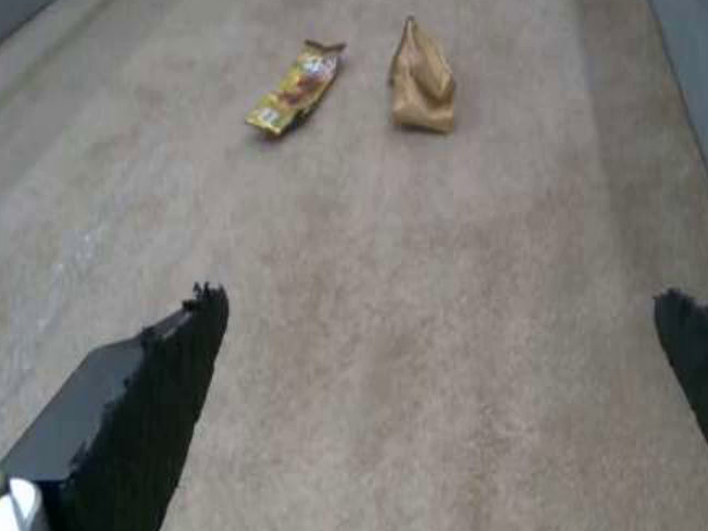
Find which of the point at (x=268, y=323) and the yellow-brown snack wrapper located at (x=299, y=87) lies farther from the camera.
the yellow-brown snack wrapper located at (x=299, y=87)
closer to camera: the point at (x=82, y=485) or the point at (x=2, y=258)?
The point at (x=82, y=485) is the nearer one.
Which has the larger depth value, the point at (x=621, y=435) or the point at (x=170, y=109)?
I think the point at (x=170, y=109).
Quick one: depth of the point at (x=386, y=341)? (Unit: millimeters)
501 mm, roughly.
How far away from the viewer does the point at (x=548, y=497) sit? (Unit: millimeters)
Close to 380 mm.
In the actual world, the point at (x=268, y=323) is how far from the yellow-brown snack wrapper located at (x=299, y=87)? (Unit: millimeters)
My estimate is 374 mm.
